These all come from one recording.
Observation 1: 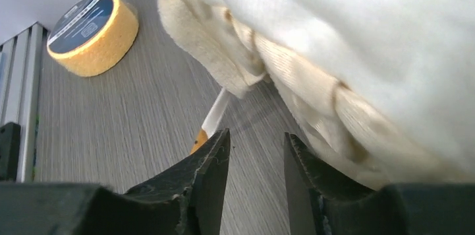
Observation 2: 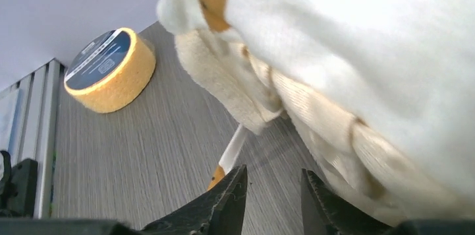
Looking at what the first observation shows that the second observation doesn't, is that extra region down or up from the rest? down
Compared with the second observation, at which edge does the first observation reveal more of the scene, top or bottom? bottom
